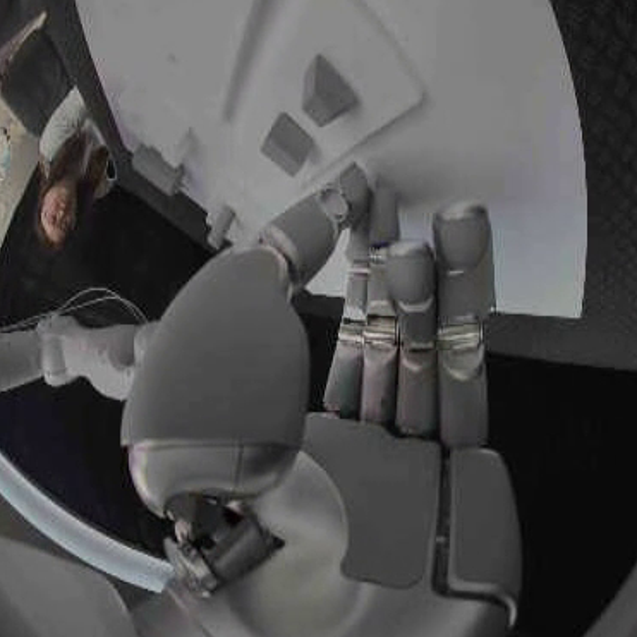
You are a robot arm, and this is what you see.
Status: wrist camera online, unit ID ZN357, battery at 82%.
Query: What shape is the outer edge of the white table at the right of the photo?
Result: Curved
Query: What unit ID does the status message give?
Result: The unit ID is ZN357.
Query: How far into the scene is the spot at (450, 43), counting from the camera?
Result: 4.6 centimetres.
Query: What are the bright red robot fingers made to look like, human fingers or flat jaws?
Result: Human fingers, but they're grey, not red
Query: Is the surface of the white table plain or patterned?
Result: Plain
